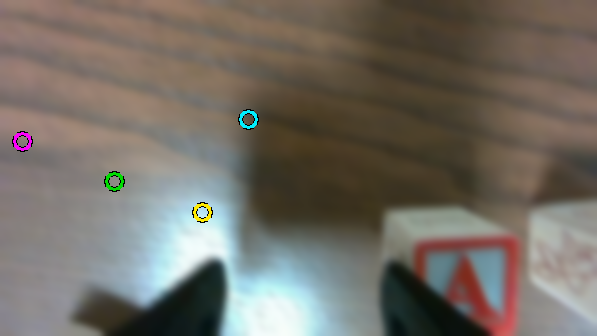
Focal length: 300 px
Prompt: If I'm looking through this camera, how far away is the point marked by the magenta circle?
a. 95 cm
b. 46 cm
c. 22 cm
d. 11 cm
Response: d

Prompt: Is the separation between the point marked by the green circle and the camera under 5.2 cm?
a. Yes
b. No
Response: b

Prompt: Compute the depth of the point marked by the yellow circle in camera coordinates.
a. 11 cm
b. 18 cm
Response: a

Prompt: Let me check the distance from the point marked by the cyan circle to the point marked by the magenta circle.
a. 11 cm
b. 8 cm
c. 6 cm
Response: b

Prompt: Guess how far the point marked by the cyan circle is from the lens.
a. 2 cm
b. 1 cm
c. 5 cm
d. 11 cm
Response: d

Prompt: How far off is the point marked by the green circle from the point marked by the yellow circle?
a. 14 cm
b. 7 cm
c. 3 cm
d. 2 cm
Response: c

